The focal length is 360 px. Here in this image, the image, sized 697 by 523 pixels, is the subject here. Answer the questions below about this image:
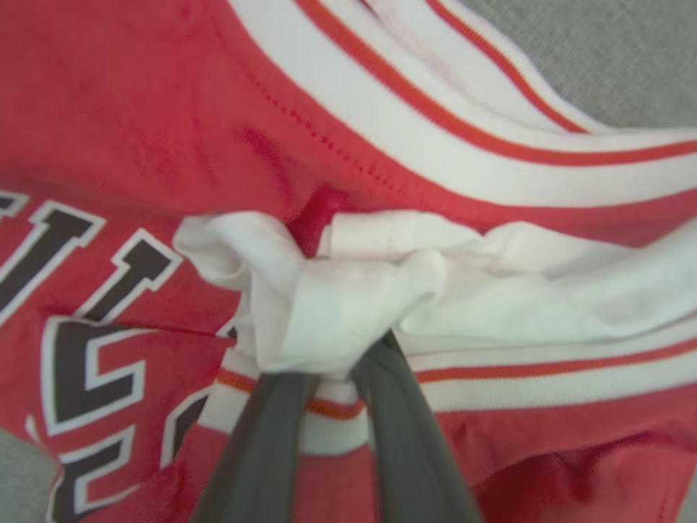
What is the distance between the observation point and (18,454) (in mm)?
88

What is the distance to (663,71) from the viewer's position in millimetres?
113

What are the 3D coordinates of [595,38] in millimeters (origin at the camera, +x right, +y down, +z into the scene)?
(73, -66, 107)

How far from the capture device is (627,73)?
0.110 meters

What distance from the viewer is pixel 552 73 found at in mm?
104

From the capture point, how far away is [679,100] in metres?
0.114

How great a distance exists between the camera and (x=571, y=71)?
0.105 m

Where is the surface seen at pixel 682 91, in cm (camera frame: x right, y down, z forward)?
(10.6, -5.4, 11.4)

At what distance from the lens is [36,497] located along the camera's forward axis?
0.090 metres

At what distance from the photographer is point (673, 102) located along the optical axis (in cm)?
11.4

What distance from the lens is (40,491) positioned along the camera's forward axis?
0.296ft
